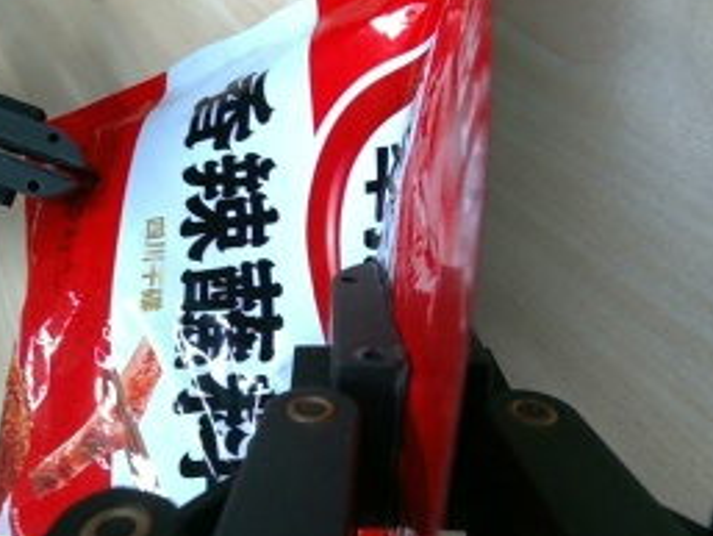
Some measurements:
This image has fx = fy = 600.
| camera-to-point at (59, 154) distance | 17 centimeters |
| the point at (489, 262) depth | 13 centimeters |
| the point at (301, 31) rearward offset from the point at (578, 34) | 4 centimeters |
| range to the point at (561, 165) | 13 centimeters |
